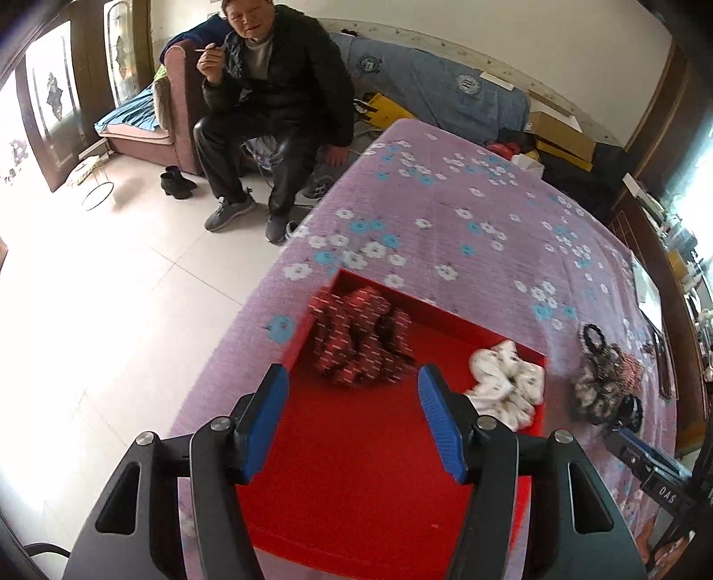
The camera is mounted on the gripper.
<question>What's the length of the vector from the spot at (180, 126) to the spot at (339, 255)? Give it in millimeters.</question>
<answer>1625</answer>
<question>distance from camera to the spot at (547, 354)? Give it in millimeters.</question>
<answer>276</answer>
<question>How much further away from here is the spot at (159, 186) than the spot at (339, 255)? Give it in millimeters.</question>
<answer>1111</answer>
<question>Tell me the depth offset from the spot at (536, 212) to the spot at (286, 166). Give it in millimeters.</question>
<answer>520</answer>
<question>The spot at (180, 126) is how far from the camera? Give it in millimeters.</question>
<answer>1128</answer>
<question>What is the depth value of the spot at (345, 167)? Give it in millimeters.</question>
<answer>1218</answer>
